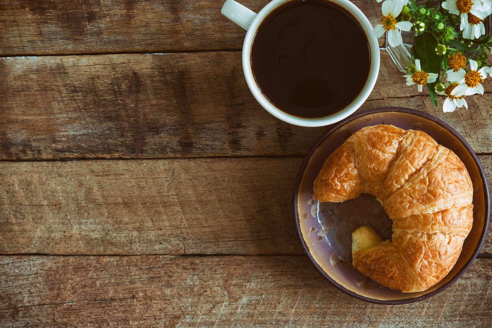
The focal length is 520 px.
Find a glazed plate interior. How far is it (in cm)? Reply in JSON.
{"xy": [368, 211], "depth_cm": 42.5}
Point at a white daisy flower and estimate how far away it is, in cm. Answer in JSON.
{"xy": [468, 79], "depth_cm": 34.8}
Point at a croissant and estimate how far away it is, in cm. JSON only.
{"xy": [406, 201], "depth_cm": 37.9}
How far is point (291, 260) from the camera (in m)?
0.45
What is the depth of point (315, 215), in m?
0.42
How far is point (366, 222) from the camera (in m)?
0.42
